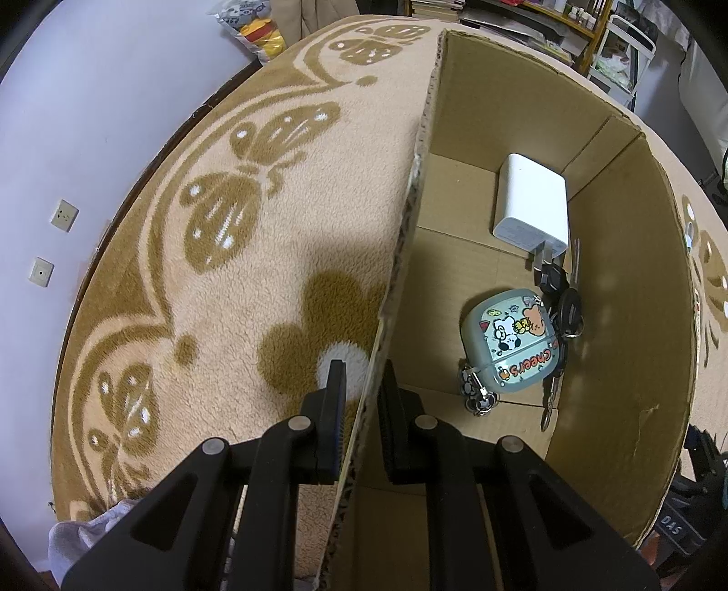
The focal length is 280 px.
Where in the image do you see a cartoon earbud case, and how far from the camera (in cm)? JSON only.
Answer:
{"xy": [511, 343], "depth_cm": 13.2}

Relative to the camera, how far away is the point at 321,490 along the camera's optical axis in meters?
0.14

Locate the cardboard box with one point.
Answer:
(404,237)

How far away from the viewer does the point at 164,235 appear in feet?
0.68

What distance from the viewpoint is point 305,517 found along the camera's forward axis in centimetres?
13.8

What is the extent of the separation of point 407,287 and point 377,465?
10.8 centimetres

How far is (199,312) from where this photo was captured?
0.604 ft

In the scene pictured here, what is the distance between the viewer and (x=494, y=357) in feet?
0.43

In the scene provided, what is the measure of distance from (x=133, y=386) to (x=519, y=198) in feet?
1.08

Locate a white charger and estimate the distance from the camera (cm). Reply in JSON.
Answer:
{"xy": [532, 209], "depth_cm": 14.6}

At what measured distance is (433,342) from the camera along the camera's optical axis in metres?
0.16

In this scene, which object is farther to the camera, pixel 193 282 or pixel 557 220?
pixel 193 282

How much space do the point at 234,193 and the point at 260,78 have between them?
203mm

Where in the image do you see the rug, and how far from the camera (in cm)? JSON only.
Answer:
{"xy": [227, 254], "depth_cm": 19.4}

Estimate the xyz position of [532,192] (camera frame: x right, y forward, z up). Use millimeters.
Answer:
(112, 150, 69)

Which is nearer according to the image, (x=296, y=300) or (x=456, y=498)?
(x=456, y=498)

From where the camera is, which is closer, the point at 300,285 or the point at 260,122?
the point at 300,285

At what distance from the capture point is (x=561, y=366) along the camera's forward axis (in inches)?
5.69

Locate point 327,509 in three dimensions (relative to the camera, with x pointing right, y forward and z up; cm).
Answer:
(-2.1, 13.9, -13.3)

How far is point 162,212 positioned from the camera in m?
0.21

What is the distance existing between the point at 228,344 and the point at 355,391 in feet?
0.30
